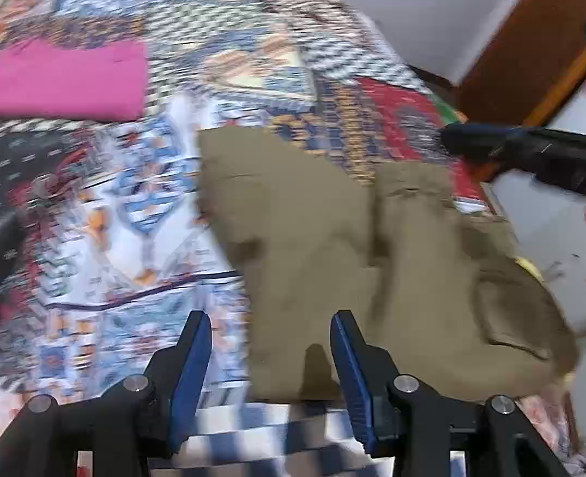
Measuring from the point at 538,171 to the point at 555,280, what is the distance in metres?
0.946

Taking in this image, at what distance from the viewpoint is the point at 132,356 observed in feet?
0.516

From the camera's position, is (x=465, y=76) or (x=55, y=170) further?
(x=465, y=76)

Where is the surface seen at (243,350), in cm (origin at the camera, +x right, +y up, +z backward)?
(-2.4, -5.6, -16.0)

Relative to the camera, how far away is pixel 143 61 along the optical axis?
1.122ft

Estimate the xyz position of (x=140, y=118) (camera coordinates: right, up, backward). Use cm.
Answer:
(-15.8, 12.6, -30.8)

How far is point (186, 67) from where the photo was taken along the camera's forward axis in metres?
0.365

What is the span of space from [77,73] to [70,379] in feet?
1.073

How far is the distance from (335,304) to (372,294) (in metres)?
0.021

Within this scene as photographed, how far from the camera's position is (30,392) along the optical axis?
0.140 metres

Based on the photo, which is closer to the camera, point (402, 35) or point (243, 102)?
point (243, 102)

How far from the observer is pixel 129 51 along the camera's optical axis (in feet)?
1.136

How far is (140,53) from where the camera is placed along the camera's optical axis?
0.350 m

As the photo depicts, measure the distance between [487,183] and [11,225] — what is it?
1.644 metres

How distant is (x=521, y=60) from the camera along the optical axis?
151.5 centimetres

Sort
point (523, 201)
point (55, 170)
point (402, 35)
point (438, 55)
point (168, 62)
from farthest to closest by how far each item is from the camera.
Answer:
point (438, 55) → point (402, 35) → point (523, 201) → point (168, 62) → point (55, 170)

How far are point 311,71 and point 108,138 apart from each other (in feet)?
0.848

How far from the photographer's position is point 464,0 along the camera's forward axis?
1.498 m

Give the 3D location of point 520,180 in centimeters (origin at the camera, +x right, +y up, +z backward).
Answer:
(99.4, 24.6, -119.5)

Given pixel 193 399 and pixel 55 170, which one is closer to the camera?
pixel 193 399

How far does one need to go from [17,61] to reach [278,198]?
0.383 m

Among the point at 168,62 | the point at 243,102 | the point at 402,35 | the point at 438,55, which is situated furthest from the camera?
the point at 438,55

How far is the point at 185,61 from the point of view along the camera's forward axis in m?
0.382
